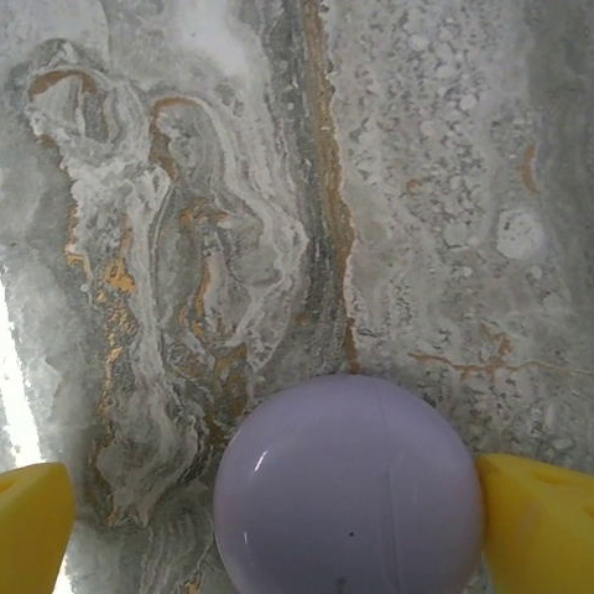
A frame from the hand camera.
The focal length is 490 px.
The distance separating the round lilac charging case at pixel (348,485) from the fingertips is 2 centimetres.
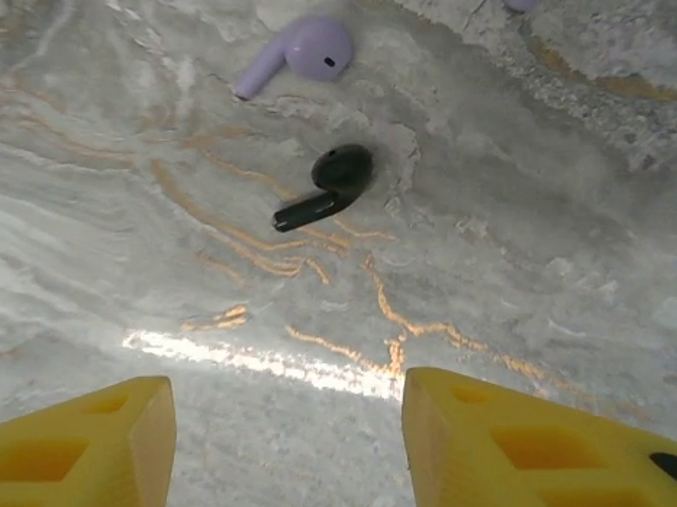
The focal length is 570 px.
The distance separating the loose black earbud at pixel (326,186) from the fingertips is 6 centimetres.
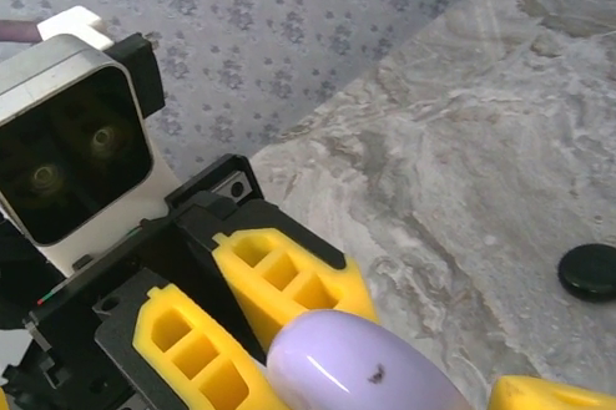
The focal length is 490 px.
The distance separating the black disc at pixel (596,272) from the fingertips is 38 centimetres.
